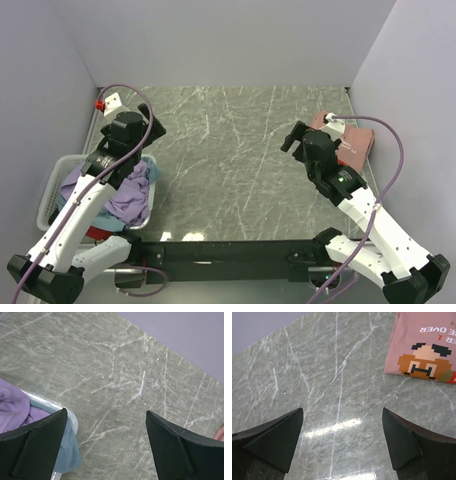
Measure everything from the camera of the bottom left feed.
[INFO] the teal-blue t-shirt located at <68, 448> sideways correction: Left by 0.073 m
